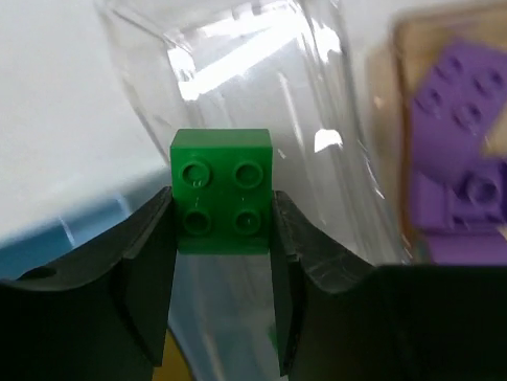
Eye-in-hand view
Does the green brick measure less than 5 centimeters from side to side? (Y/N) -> Y
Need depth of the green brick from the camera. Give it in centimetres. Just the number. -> 13.0
